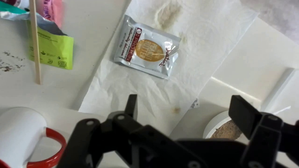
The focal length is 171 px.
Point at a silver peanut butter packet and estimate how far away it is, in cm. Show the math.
Location: (149, 49)
Edge pixels: (119, 38), (177, 58)
Apparent span = √((177 − 119)² + (58 − 38)²) = 61 px
Real span ≈ 9.7 cm
Depth = focal length × real span ÷ apparent span = 171 × 9.7 ÷ 61 = 27.2 cm
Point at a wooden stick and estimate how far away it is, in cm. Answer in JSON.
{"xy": [35, 46], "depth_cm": 23.3}
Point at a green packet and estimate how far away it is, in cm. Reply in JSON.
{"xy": [51, 51], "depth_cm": 24.0}
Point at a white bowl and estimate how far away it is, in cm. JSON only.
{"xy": [210, 129], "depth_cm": 29.4}
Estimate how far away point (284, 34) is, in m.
0.299
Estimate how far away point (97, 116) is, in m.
0.308
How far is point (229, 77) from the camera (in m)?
0.315
